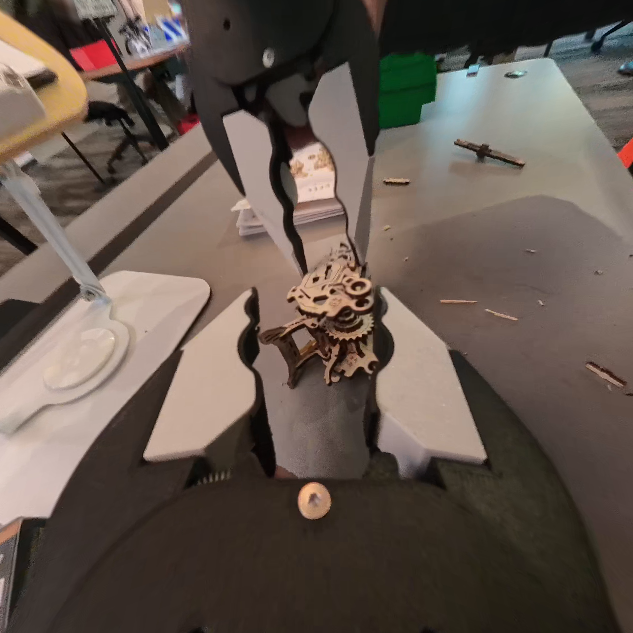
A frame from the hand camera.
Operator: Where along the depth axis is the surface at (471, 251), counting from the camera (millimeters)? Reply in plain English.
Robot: The camera is separated from the surface at (471, 251) by 246 millimeters.
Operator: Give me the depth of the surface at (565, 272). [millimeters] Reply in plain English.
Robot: The depth of the surface at (565, 272) is 213 millimeters.
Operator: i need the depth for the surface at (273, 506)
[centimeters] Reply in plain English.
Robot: The camera sees the surface at (273, 506) at a depth of 4.8 centimeters.
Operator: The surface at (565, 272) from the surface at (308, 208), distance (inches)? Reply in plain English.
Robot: The estimated distance from the surface at (308, 208) to the surface at (565, 272) is 10.0 inches.
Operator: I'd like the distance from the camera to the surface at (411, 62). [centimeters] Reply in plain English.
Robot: The surface at (411, 62) lies at roughly 36.9 centimeters from the camera.
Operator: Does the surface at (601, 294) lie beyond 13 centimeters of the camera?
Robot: yes
